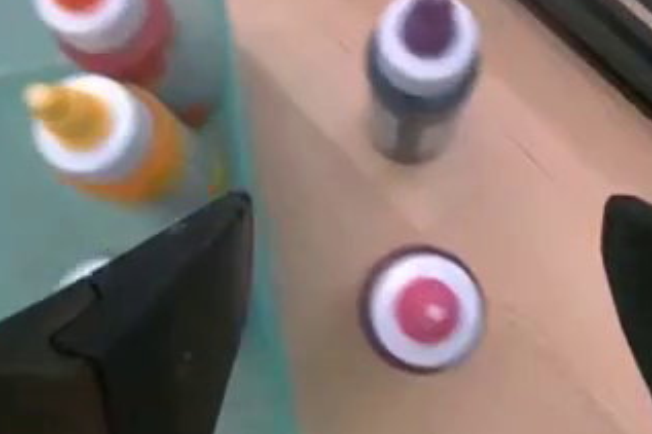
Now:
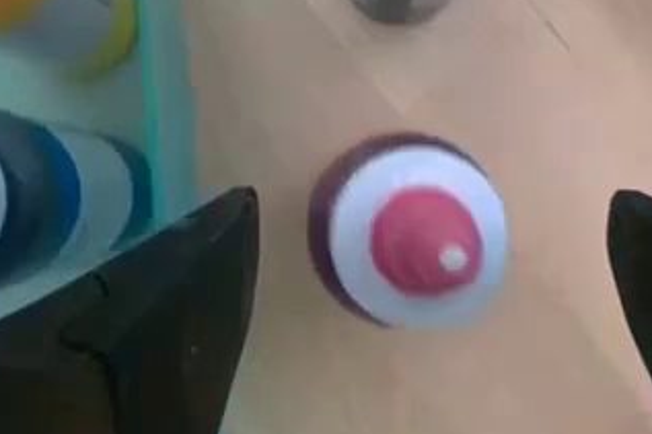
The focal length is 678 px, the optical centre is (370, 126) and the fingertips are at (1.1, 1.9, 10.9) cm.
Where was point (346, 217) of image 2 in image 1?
[386, 302]
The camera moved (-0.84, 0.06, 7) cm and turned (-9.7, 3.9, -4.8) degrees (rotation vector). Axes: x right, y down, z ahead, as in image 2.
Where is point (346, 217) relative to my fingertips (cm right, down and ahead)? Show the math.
In image 1: (386, 302)
Lens distortion: small
With the camera's turn undone = (386, 302) rotated by (9.7, -3.9, 4.8) degrees = (330, 183)
Shift in y = 183 − 217 = -34 px
Pixels from centre = 183 − 126 = 57 px
Depth = (focal length × move down − pixels from centre × move ahead) / shift = (678 × 0.06 − 57 × 7) / (-34) = (40.68 − 399) / (-34) = -358.32 / (-34) = 10.5 cm
Right of the camera = (x − centre x) × depth / focal length = (346 − 370) × 10.5 / 678 = -0.4 cm
Down from the camera = (y − centre y) × depth / focal length = (217 − 126) × 10.5 / 678 = 1.4 cm
Offset = (right, down, depth) − fingertips = (-0.4, 1.4, 10.5) − (1.1, 1.9, 10.9) = (-1.5, -0.5, -0.4) cm
Between the fingers? yes
